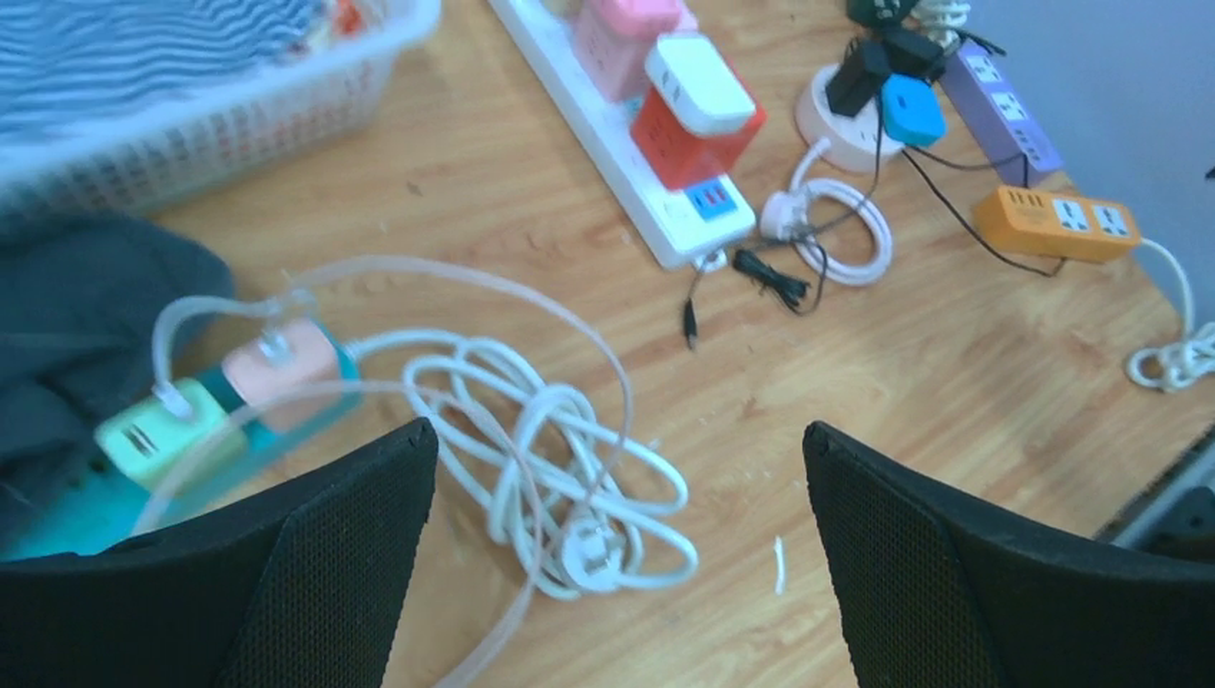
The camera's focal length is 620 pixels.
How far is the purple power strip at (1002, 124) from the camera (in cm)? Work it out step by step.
Physical span ≈ 16.0 cm
Edge pixels: (955, 53), (1040, 182)
Span in pixels = √((1040 - 955)² + (182 - 53)²) = 154 px
Distance = focal length · physical span / span in pixels = 620 · 16.0 / 154 = 64.4 cm
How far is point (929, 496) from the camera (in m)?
0.095
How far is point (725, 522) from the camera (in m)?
0.382
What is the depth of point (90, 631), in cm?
5.4
